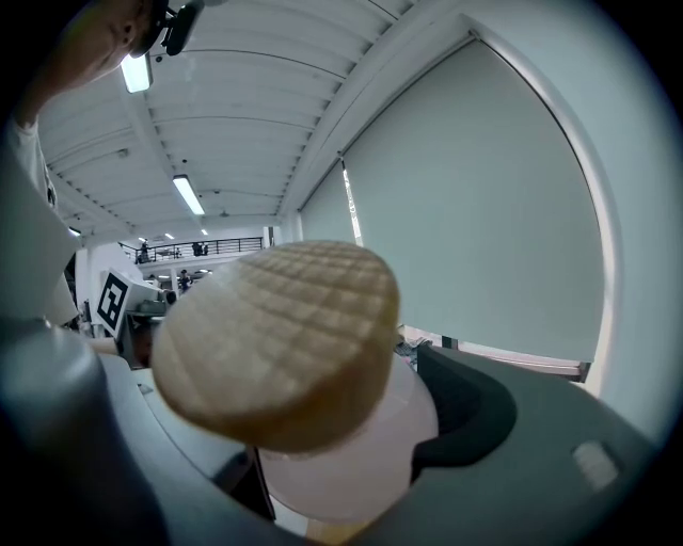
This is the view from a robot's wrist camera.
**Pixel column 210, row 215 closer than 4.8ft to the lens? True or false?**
false

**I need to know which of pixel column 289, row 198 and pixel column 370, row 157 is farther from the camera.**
pixel column 289, row 198

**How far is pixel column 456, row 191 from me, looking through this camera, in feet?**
approximately 2.6ft

